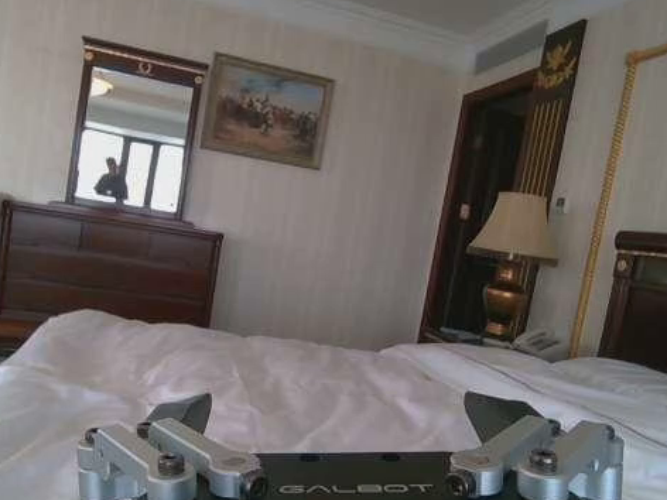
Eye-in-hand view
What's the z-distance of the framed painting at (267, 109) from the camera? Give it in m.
Roughly 3.595 meters.
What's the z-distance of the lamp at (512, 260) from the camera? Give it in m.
Roughly 2.735 meters.
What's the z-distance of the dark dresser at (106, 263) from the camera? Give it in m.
Roughly 3.024 meters.
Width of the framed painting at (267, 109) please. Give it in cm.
Around 78.5 centimeters, I'd say.
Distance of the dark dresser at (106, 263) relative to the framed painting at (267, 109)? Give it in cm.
About 142.7 centimeters, straight-line.
